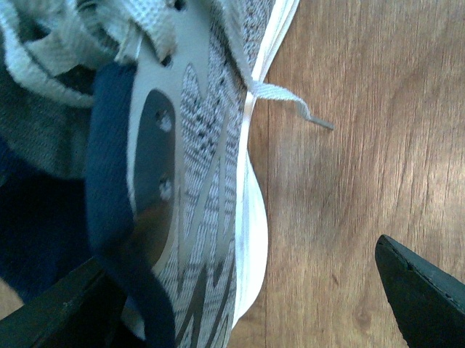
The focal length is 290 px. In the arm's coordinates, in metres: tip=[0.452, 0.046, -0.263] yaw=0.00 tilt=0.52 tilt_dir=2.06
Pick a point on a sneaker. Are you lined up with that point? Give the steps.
Sneaker: at (155, 144)
Spot straight below the gripper: (274, 212)
Offset right in the picture ≈ -0.012 m
Offset up in the picture ≈ 0.031 m
Picture right, in the arm's axes = (cos(yaw), sin(yaw)) = (cos(0.00), sin(0.00)) = (1.000, 0.000)
Picture up, in the arm's axes = (-sin(yaw), cos(yaw)) = (0.000, 1.000)
Move = offset right · picture right + offset up · picture up = -0.012 · (1.000, 0.000) + 0.031 · (0.000, 1.000) = (-0.012, 0.031) m
New position = tip + move = (0.452, 0.046) + (-0.012, 0.031) = (0.440, 0.077) m
Length of the move = √((-0.012)² + 0.031²) = 0.033 m
Lined up (within 0.02 m)? 0.033 ≥ 0.02, so no
